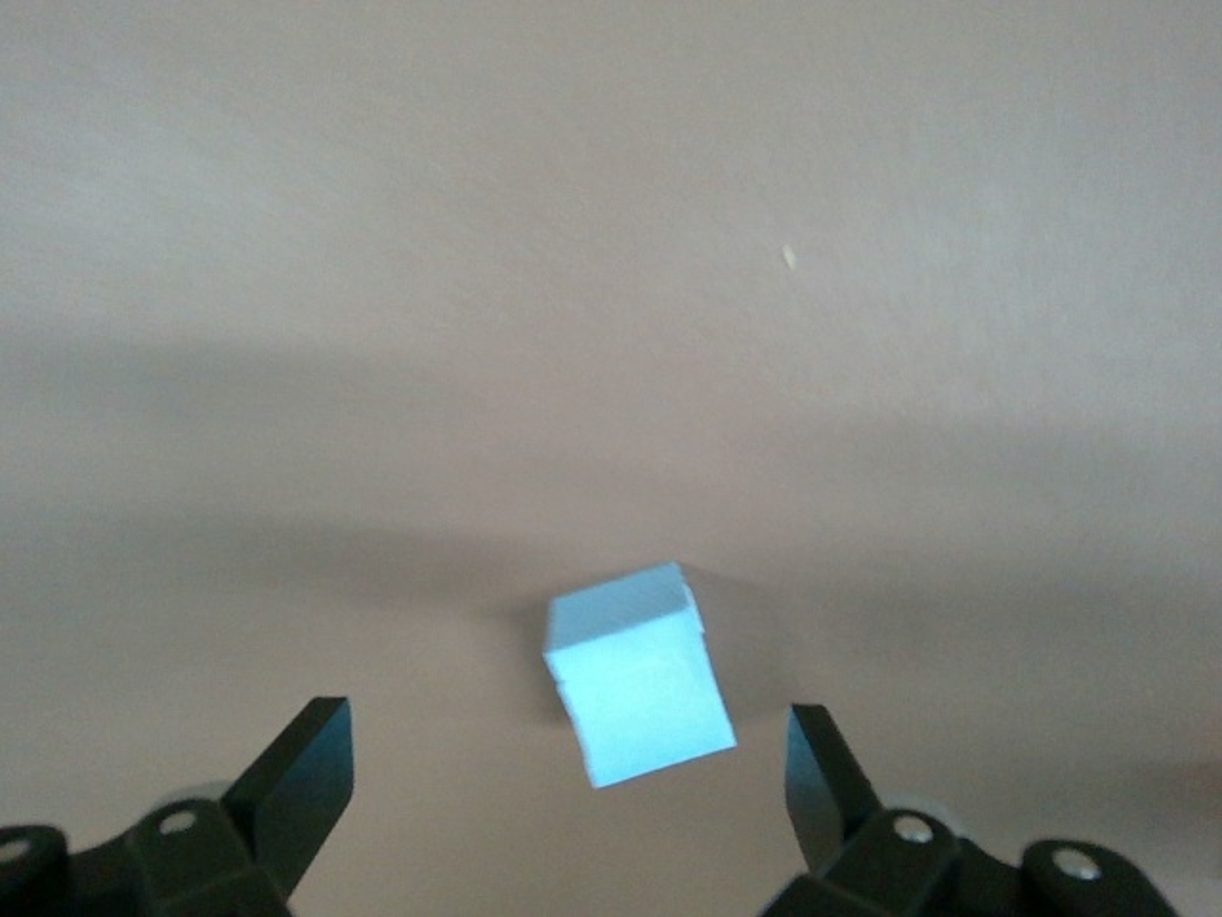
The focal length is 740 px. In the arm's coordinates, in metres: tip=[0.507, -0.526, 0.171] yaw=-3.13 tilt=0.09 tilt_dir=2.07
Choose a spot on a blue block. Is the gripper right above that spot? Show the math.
Blue block: pixel (625, 654)
Going straight down, the gripper lands at: (578, 549)
Error right in the image ≈ 0.018 m
Error up in the image ≈ -0.023 m
Image right, in the arm's axes = (cos(yaw), sin(yaw)) = (cos(-3.13), sin(-3.13)) = (-1.000, -0.012)
Image up, in the arm's axes = (-sin(yaw), cos(yaw)) = (0.012, -1.000)
Move = error right · image right + error up · image up = 0.018 · (-1.000, -0.012) + (-0.023) · (0.012, -1.000) = (-0.018, 0.023) m
New position = tip + move = (0.507, -0.526) + (-0.018, 0.023) = (0.489, -0.503) m
Length of the move = √((-0.018)² + 0.023²) = 0.029 m
Lined up (within 0.02 m)? 0.029 ≥ 0.02, so no
